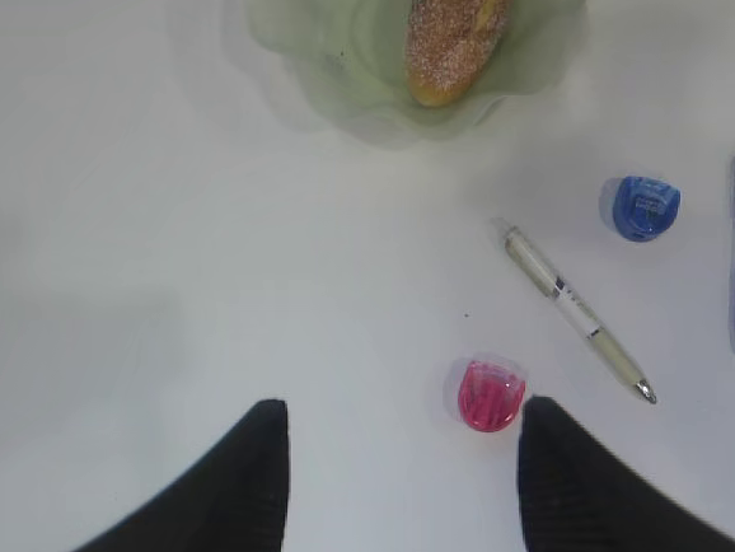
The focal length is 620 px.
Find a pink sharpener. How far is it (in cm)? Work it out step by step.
Location: (492, 396)
Edges: (479, 431), (500, 365)
Apparent size = sqrt((500 - 479)^2 + (431 - 365)^2) = 69 px
Physical size: about 4.3 cm
Distance from the camera = focal length * physical size / apparent size = 620 * 4.3 / 69 = 38.6 cm
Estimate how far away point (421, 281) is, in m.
0.413
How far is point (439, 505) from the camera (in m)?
0.380
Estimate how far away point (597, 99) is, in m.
0.441
